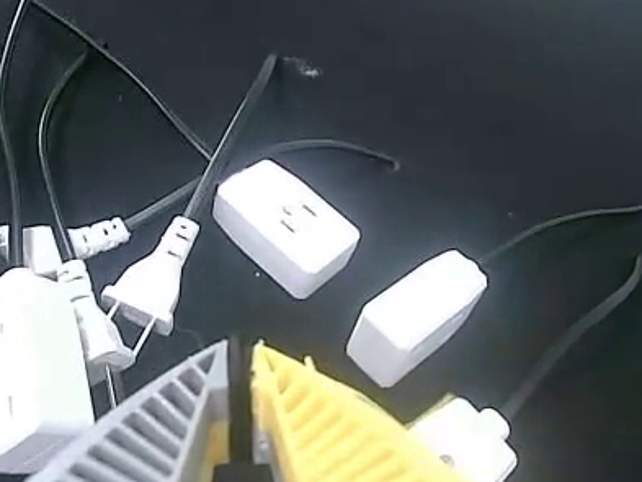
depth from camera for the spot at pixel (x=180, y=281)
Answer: 242 mm
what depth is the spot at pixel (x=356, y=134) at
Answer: 320 mm
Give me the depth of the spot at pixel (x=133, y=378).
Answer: 228 mm
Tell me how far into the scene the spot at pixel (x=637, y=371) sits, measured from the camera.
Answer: 284 mm
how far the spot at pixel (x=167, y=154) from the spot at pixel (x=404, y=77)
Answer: 128 mm
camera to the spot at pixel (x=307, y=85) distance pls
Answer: 329 mm
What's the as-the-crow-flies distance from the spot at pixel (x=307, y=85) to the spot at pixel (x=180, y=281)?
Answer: 126 mm
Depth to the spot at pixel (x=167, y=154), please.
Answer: 284 mm
